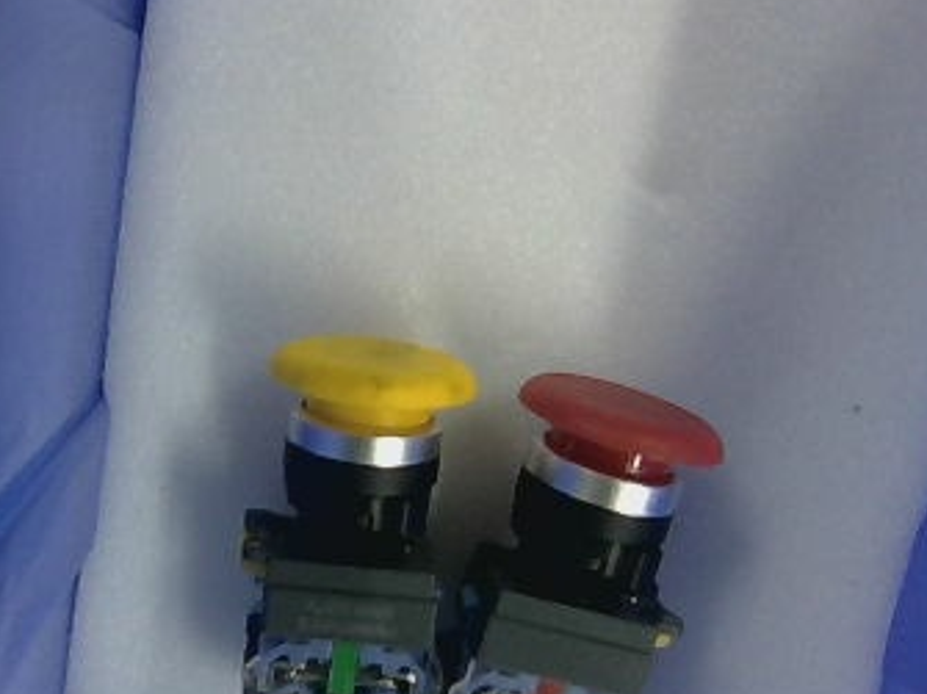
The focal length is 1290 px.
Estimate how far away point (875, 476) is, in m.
0.262
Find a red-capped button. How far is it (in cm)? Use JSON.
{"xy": [610, 427], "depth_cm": 22.5}
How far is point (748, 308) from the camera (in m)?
0.255
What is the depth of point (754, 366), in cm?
25.8
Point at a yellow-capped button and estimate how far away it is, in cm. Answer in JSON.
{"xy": [363, 385], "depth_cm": 22.9}
